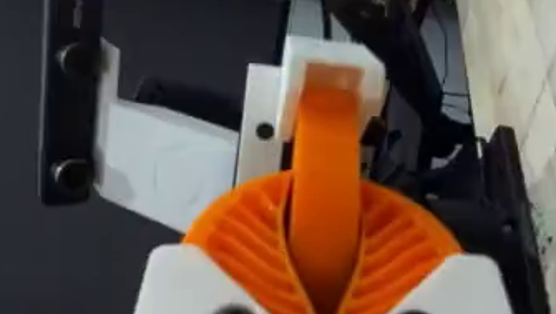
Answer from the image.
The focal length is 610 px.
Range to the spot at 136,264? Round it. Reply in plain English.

From the viewpoint of this photo, the spot at 136,264 is 2.4 meters away.

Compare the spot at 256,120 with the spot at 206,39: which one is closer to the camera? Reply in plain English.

Looking at the spot at 256,120 and the spot at 206,39, the camera sits closer to the spot at 256,120.

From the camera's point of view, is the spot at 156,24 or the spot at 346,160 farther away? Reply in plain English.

In this photo, of the spot at 346,160 and the spot at 156,24, the more distant one is the spot at 156,24.

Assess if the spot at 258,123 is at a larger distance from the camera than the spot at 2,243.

No

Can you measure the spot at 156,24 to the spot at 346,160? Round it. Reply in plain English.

A string stretched from the spot at 156,24 to the spot at 346,160 would measure 3.3 meters.

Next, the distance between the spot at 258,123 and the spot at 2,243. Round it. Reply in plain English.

Taking depth into account, the spot at 258,123 and the spot at 2,243 are 2.5 meters apart.

